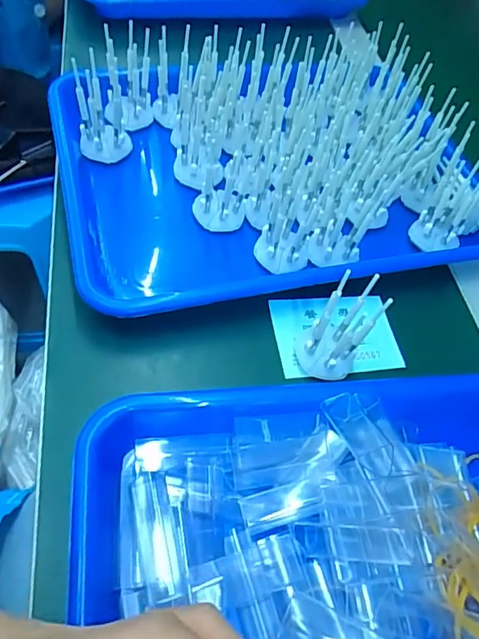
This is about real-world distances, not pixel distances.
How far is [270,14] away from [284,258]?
0.374m

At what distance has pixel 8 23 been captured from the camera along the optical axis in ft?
3.150

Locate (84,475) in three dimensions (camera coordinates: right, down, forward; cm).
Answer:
(-8.0, 8.0, 27.0)

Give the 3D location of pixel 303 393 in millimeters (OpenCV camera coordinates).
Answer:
(36, 42, 291)

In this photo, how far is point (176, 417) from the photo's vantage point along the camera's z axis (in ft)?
0.929

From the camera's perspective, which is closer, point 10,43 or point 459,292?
point 459,292

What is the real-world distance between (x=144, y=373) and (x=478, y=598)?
215 mm

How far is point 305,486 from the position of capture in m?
0.271

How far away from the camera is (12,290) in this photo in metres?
1.311

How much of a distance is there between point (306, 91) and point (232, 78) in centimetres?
7.6

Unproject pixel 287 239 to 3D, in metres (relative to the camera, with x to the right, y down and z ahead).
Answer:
(0.036, -0.060, 0.379)

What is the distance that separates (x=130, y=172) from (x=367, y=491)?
30.4 cm

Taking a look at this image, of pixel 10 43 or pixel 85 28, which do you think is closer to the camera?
pixel 85 28

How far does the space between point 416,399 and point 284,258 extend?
0.442ft

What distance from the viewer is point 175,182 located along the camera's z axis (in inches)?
16.12

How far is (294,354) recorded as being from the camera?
33.8cm

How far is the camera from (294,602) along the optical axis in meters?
0.250

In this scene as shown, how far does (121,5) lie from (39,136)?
0.444 meters

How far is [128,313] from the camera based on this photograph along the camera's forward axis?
31.1 cm

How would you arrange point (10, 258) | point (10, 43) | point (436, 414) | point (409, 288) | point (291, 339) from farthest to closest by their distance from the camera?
1. point (10, 258)
2. point (10, 43)
3. point (409, 288)
4. point (291, 339)
5. point (436, 414)

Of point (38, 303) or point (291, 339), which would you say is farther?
point (38, 303)

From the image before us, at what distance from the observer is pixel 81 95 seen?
0.374 meters

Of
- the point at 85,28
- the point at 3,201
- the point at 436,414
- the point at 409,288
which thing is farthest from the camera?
the point at 3,201
